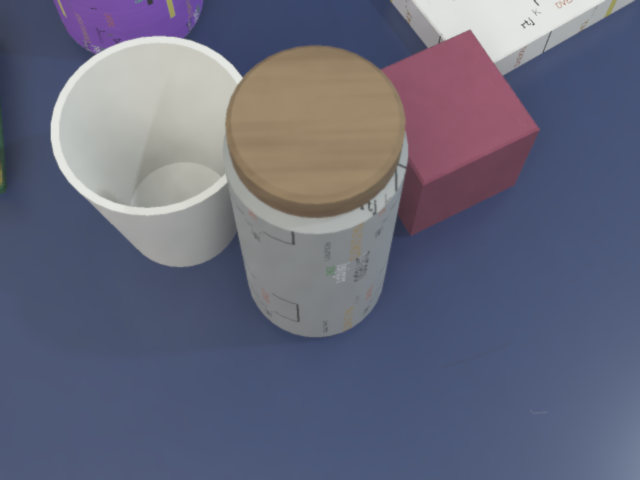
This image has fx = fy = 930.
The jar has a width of 2.2 inches.
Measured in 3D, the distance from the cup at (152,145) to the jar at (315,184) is 6.5 inches.
